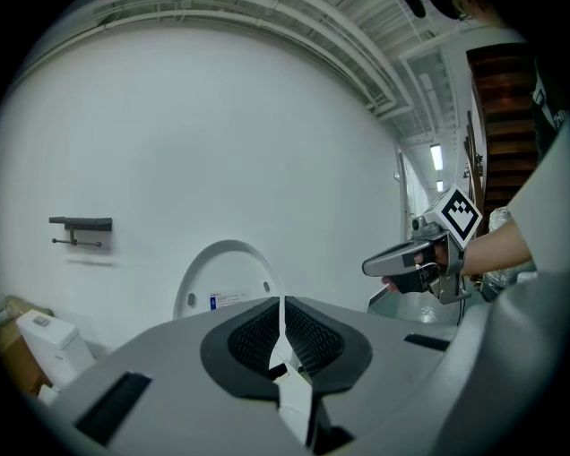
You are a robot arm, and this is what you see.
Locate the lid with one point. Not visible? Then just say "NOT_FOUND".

x=227, y=277

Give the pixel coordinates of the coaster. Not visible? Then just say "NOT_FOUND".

NOT_FOUND

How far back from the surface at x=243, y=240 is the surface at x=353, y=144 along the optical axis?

15.8 inches

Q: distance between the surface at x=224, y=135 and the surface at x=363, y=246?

45.5 inches

